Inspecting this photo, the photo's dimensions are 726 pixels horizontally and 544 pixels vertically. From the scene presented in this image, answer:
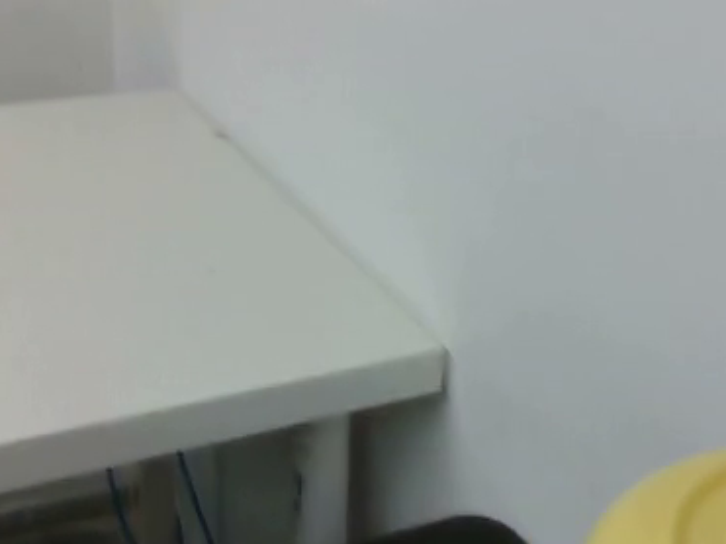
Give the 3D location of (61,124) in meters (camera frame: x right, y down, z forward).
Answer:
(-0.278, -0.136, 1.104)

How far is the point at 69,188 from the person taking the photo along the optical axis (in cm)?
97.7

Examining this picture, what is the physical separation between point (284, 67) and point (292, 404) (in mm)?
261

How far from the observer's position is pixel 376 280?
0.836 meters

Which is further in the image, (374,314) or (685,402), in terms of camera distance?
(374,314)

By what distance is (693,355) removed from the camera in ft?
1.710

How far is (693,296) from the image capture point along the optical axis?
20.23 inches

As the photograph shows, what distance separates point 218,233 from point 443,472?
10.57 inches

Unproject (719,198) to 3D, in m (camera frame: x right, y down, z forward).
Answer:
(0.145, -0.029, 0.489)

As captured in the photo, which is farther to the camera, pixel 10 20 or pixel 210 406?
pixel 10 20

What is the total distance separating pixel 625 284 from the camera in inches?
21.86

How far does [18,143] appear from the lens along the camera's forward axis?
1.058 metres

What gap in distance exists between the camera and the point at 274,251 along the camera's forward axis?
2.892 feet

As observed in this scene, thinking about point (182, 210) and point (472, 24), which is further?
point (182, 210)

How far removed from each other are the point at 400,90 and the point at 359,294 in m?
0.167

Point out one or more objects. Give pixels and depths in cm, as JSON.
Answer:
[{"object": "white shelf", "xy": [26, 304], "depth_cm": 80.5}]

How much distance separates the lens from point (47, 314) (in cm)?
79.2

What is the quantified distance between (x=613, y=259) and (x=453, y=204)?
14.5 cm
